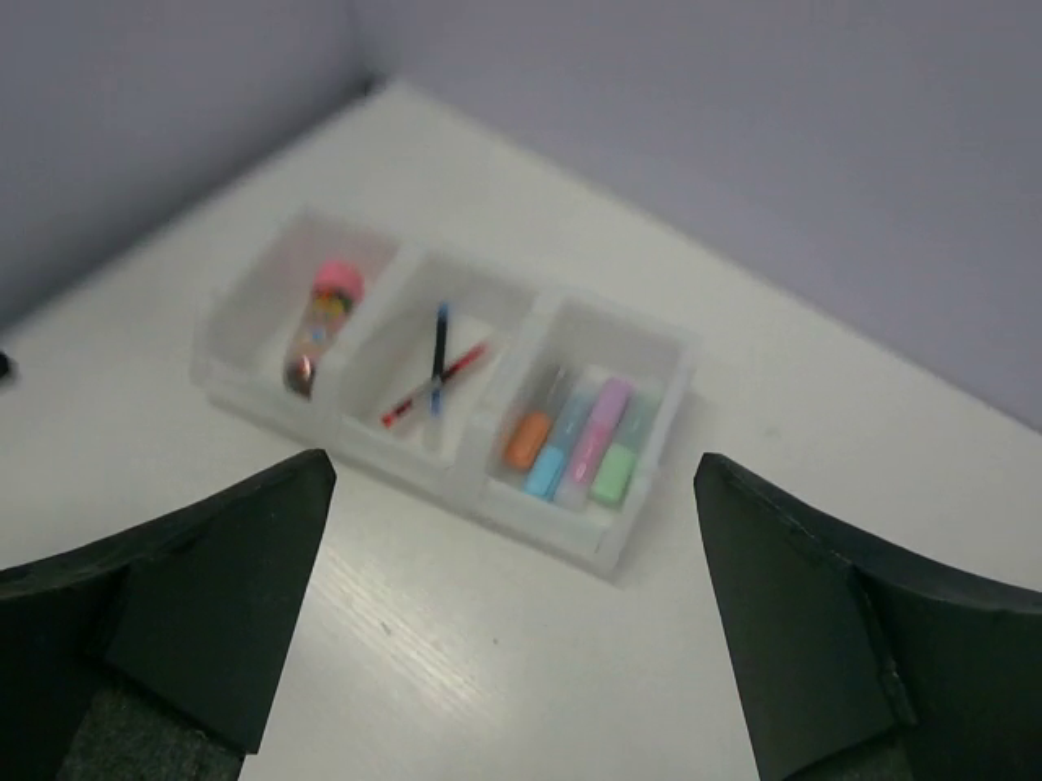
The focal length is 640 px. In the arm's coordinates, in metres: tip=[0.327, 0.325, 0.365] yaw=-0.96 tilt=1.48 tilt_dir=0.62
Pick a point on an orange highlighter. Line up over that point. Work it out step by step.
Orange highlighter: at (526, 443)
Going straight down, the gripper lands at: (531, 700)
Gap right in the picture ≈ -0.006 m
Gap up in the picture ≈ 0.181 m
Picture right, in the arm's axes = (cos(yaw), sin(yaw)) = (cos(-0.96), sin(-0.96)) = (0.574, -0.819)
Picture up, in the arm's axes = (-sin(yaw), cos(yaw)) = (0.819, 0.574)
Move = gap right × picture right + gap up × picture up = -0.006 × (0.574, -0.819) + 0.181 × (0.819, 0.574) = (0.145, 0.109) m
Goal = tip + move = (0.327, 0.325) + (0.145, 0.109) = (0.472, 0.434) m
Distance to move = √(0.145² + 0.109²) = 0.181 m
Lined up before moving (within 0.02 m)? 0.181 ≥ 0.02, so no
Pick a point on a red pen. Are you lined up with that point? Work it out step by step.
Red pen: at (393, 415)
Going straight down, the gripper lands at: (531, 700)
Gap right in the picture ≈ -0.114 m
Gap up in the picture ≈ 0.203 m
Picture right, in the arm's axes = (cos(yaw), sin(yaw)) = (cos(-0.96), sin(-0.96)) = (0.574, -0.819)
Picture up, in the arm's axes = (-sin(yaw), cos(yaw)) = (0.819, 0.574)
Move = gap right × picture right + gap up × picture up = -0.114 × (0.574, -0.819) + 0.203 × (0.819, 0.574) = (0.101, 0.210) m
Goal = tip + move = (0.327, 0.325) + (0.101, 0.210) = (0.428, 0.535) m
Distance to move = √(0.101² + 0.210²) = 0.233 m
Lined up (within 0.02 m)? 0.233 ≥ 0.02, so no
